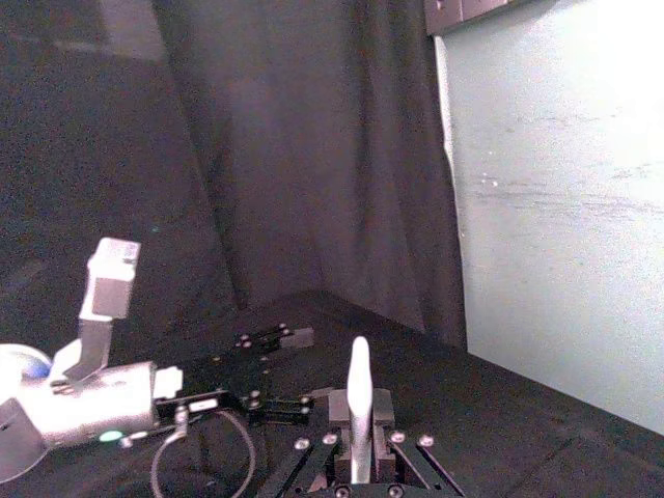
Depth check: is the surface at (x=548, y=49) in front of the surface at (x=295, y=196) from the camera's point of view?
Answer: yes
how far between the surface at (x=548, y=49) and the surface at (x=372, y=183)
Answer: 379 mm
How far apart are the surface at (x=297, y=101) and the surface at (x=322, y=368) in real space, point to point?
Answer: 499 mm
